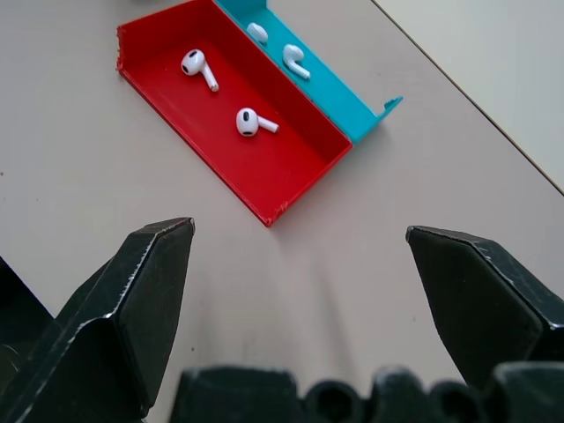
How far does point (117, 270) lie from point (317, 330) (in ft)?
0.557

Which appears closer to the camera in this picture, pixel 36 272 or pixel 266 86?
pixel 36 272

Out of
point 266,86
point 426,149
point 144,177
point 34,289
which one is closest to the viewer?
point 34,289

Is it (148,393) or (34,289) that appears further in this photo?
(34,289)

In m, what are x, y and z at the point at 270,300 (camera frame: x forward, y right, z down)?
(0.210, -0.004, 0.055)

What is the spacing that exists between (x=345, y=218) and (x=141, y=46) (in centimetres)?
17.9

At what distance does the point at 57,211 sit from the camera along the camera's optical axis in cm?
18.8

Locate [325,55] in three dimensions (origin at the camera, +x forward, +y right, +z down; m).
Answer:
(0.306, 0.042, -0.136)

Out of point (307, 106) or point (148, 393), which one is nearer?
point (148, 393)

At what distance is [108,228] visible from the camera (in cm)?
19.3

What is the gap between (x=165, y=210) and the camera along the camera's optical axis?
20.8 cm

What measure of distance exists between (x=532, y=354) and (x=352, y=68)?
0.297 meters

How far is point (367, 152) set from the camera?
282 millimetres

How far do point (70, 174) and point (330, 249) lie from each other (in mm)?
166

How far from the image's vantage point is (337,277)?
0.757ft

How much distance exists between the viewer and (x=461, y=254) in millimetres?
76

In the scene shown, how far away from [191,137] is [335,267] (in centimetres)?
12.9

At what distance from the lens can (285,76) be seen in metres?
0.239

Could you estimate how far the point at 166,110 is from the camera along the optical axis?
0.764ft

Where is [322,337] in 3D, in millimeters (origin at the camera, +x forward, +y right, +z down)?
(212, 28, 78)

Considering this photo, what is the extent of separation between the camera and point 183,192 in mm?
217

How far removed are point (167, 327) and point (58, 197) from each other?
151 millimetres

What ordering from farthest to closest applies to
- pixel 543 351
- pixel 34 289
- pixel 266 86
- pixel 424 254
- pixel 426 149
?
pixel 426 149, pixel 266 86, pixel 34 289, pixel 424 254, pixel 543 351
